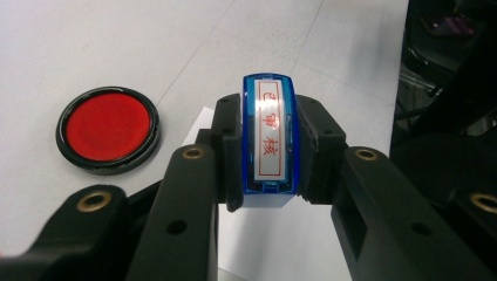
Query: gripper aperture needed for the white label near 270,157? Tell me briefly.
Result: Edge to edge, the white label near 270,157 spans 1.1 centimetres.
